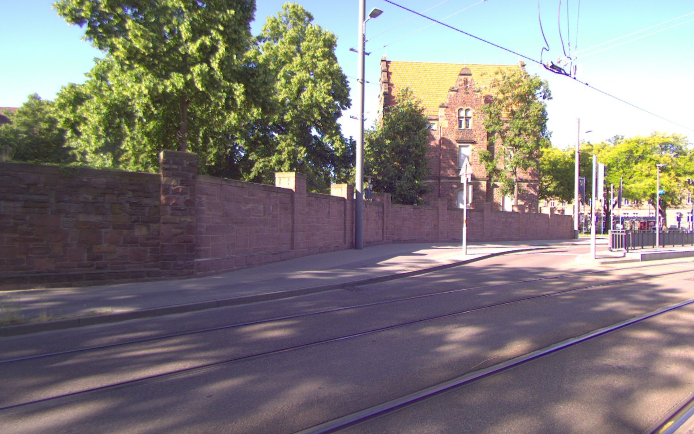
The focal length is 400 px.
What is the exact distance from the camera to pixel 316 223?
576 inches

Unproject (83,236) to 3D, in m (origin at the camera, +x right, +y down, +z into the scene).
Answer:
(-5.34, 0.38, 8.27)

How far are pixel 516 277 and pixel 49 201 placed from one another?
10.8 m

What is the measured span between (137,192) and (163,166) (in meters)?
0.75

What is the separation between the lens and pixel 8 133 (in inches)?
2419

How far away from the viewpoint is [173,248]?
356 inches

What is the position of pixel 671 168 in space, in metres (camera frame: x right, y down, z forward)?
(39.53, -5.63, 46.55)

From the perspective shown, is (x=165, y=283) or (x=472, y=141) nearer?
(x=165, y=283)

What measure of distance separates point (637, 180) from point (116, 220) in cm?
5450

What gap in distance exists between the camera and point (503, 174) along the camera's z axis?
39.6 m

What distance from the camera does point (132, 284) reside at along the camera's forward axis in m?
8.14

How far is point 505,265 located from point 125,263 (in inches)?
426

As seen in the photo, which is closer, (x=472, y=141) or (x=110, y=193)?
(x=110, y=193)

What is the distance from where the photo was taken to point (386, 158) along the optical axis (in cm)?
2676

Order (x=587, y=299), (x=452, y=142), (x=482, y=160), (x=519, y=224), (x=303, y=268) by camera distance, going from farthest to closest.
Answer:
1. (x=452, y=142)
2. (x=482, y=160)
3. (x=519, y=224)
4. (x=303, y=268)
5. (x=587, y=299)

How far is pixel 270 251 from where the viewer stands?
11.8 metres

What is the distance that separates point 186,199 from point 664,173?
54973mm

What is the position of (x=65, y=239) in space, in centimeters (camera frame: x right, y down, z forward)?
(-561, 43, 813)

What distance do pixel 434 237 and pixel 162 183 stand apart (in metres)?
17.8

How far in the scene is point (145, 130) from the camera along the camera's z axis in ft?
65.2

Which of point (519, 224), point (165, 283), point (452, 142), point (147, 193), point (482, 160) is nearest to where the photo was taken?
point (165, 283)

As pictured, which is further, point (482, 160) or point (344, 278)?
point (482, 160)

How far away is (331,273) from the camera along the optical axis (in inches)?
387
